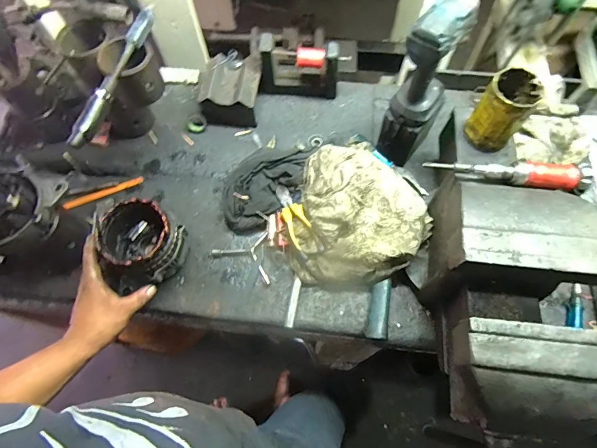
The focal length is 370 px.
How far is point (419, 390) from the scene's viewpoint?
1.340 m

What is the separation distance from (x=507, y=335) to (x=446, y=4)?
1.466 ft

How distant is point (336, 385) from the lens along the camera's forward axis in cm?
140.1

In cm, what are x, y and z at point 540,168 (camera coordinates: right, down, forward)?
(34.8, -7.9, 52.8)

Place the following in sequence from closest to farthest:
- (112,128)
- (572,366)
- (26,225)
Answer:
(572,366), (26,225), (112,128)

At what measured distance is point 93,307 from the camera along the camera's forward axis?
0.554 metres

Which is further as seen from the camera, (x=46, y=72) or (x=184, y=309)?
(x=46, y=72)

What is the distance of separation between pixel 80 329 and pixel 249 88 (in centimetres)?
54.0

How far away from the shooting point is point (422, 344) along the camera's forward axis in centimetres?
66.7

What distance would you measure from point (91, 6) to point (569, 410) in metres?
0.882

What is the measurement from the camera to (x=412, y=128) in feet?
2.250

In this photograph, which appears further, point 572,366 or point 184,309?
point 184,309

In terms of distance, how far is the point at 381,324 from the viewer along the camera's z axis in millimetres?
638

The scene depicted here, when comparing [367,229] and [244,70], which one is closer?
[367,229]

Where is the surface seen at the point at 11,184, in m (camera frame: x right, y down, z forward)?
(-0.447, -0.061, 0.572)

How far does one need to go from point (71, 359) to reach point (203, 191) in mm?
392

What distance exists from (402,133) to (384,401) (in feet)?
3.486

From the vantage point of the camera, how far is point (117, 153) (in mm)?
818

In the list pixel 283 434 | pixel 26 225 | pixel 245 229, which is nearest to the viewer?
pixel 26 225

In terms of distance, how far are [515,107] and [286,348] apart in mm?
1148

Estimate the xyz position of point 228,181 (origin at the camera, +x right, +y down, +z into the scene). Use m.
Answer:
(-0.139, -0.085, 0.735)

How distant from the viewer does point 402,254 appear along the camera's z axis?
0.625 m

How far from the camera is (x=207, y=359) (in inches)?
53.65
